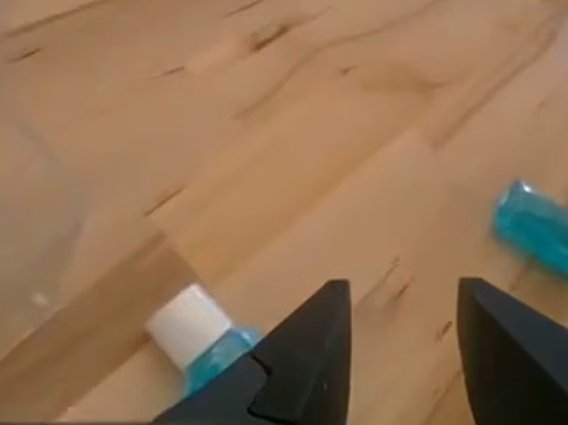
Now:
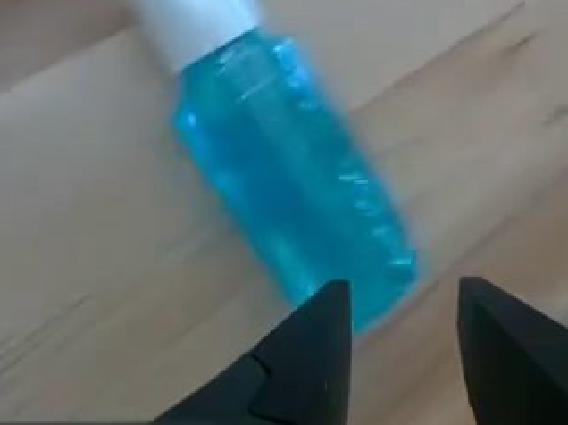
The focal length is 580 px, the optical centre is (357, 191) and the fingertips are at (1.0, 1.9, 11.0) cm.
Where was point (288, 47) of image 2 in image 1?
[253, 334]
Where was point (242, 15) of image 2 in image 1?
[223, 321]
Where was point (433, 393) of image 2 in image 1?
out of view
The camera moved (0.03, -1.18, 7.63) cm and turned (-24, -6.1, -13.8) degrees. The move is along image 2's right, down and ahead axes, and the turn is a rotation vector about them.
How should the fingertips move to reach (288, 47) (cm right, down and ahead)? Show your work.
In image 1: (253, 334)
Lens distortion: small
Without the rotation = (253, 334) rotated by (24, 6.1, 13.8) degrees = (315, 68)
Parallax in x = 315 - 288 = 27 px
Pixels from centre = 315 - 357 = -42 px
Depth = (focal length * move right - pixels from centre * move ahead) / parallax = (580 * 0.03 - (-42) * 7.63) / 27 = (17.4 - (-320.46)) / 27 = 337.86 / 27 = 12.5 cm
Right of the camera = (x - centre x) * depth / focal length = (288 - 357) * 12.5 / 580 = -1.5 cm
Down from the camera = (y - centre y) * depth / focal length = (47 - 191) * 12.5 / 580 = -3.1 cm
Offset = (right, down, depth) - fingertips = (-1.5, -3.1, 12.5) - (1.0, 1.9, 11.0) = (-2.5, -5.0, 1.5) cm
Between the fingers? no
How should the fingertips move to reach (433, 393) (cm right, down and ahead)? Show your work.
In image 1: out of view, so can't triangulate
Depth ~ 16.8 cm
Right of the camera = (x - centre x) * depth / focal length = (433 - 357) * 16.8 / 580 = 2.2 cm
Down from the camera = (y - centre y) * depth / focal length = (393 - 191) * 16.8 / 580 = 5.9 cm
Offset = (right, down, depth) - fingertips = (2.2, 5.9, 16.8) - (1.0, 1.9, 11.0) = (1.2, 4.0, 5.8) cm
Between the fingers? no
